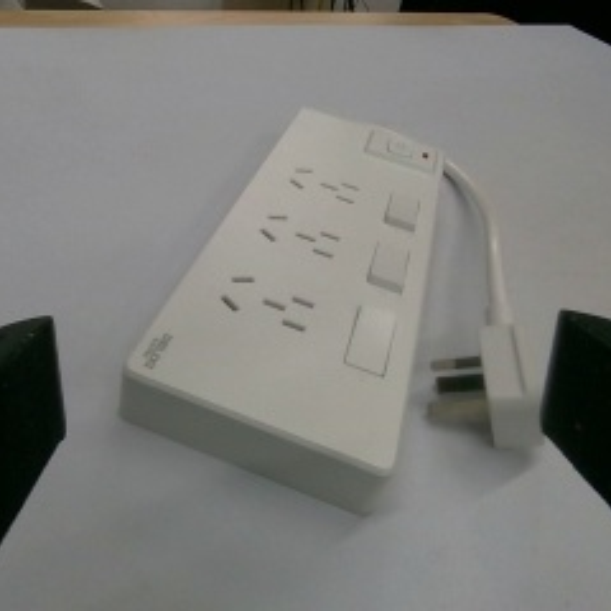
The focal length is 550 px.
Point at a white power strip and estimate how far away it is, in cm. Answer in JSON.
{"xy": [304, 286], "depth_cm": 20.5}
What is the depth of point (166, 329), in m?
0.179
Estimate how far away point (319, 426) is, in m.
0.163
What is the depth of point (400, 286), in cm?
21.1
